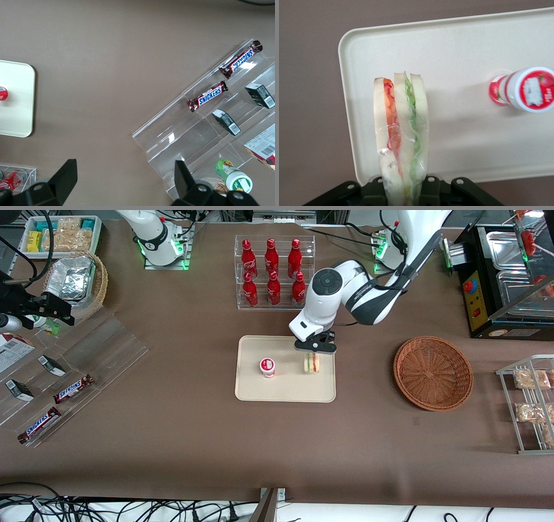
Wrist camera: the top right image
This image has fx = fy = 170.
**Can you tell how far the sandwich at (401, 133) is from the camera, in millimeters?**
114 millimeters

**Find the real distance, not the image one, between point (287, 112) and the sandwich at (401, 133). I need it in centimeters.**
26.4 centimeters

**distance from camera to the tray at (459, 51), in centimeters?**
26.5 centimeters

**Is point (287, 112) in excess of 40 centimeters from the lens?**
no

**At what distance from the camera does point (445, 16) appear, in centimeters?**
26.2 centimeters

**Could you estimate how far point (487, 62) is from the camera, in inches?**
10.5 inches

